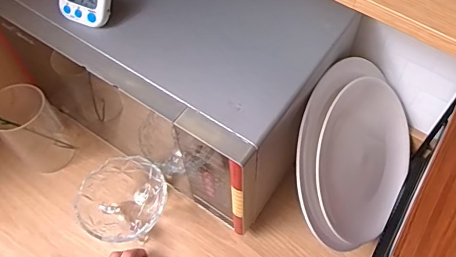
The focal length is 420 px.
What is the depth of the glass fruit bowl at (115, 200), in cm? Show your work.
Opposite edges: (74, 200), (167, 200)
Actual size ≈ 14.6 cm
Size in the image = 167 - 74 = 93 px
Depth = focal length × actual size / size in the image = 420 × 14.6 / 93 = 65.9 cm
